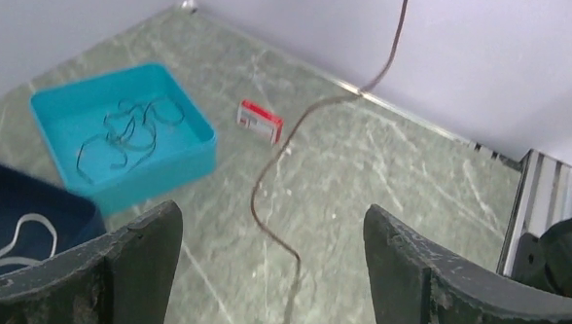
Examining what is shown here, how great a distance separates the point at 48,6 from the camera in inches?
23.83

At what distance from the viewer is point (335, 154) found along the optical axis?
62.3 centimetres

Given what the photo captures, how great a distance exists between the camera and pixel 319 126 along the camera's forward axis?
0.66 metres

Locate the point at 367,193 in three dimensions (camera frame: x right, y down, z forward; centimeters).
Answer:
(11.3, 4.3, 58.2)

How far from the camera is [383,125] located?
2.240ft

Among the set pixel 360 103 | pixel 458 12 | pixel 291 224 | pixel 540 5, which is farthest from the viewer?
pixel 360 103

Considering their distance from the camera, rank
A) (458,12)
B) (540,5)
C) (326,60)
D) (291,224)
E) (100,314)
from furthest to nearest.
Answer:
1. (326,60)
2. (458,12)
3. (540,5)
4. (291,224)
5. (100,314)

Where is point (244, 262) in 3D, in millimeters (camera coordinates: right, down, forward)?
(-48, 116, 486)

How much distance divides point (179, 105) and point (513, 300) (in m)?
0.59

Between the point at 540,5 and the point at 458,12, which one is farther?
the point at 458,12

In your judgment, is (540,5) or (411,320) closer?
(411,320)

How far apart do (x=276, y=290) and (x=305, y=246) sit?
0.223 feet

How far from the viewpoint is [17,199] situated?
19.14 inches

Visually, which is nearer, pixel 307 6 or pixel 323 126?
pixel 323 126

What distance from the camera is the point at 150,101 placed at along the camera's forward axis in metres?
0.63

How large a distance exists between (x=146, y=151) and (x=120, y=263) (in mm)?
500

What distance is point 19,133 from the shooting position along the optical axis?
56.2 cm

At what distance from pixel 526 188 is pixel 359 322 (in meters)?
0.36

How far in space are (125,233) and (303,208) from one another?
0.45m

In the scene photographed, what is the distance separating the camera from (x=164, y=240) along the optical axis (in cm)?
12.8

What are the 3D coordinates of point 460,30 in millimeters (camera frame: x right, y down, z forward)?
(268, -201, 639)

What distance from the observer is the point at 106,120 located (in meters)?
0.59

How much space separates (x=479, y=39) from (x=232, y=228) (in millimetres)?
463
